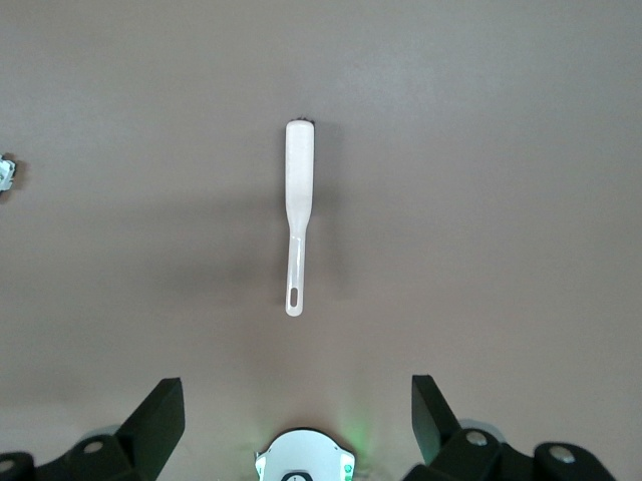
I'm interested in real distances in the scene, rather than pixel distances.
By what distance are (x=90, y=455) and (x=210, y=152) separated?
0.535 m

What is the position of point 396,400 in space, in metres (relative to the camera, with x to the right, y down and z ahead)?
(0.133, 0.288, 0.702)

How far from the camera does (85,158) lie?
598 millimetres

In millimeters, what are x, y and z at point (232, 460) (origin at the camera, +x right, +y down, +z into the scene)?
(-180, 432, 761)

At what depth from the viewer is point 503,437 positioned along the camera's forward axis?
0.715m

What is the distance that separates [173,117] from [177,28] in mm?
121

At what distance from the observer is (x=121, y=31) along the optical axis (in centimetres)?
54.3

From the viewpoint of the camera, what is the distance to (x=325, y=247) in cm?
62.3

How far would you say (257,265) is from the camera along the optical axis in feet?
2.091

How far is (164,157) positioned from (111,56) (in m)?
0.155

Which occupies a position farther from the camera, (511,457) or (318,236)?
(318,236)

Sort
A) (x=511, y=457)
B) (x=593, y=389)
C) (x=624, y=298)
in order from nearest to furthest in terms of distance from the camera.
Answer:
1. (x=511, y=457)
2. (x=624, y=298)
3. (x=593, y=389)

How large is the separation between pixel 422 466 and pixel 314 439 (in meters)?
0.678

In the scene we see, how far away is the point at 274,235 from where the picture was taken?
62.2 cm

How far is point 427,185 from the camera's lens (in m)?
0.587

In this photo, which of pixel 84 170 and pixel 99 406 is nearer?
pixel 84 170

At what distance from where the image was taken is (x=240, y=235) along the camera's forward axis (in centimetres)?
62.4

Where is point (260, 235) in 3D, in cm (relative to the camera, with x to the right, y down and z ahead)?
(-10.1, -1.0, 62.3)

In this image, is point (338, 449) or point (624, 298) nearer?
point (624, 298)

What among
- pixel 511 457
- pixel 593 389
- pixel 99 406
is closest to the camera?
pixel 511 457

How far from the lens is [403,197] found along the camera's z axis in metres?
0.594

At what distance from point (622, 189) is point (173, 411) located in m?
0.679

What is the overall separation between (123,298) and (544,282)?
70.3cm
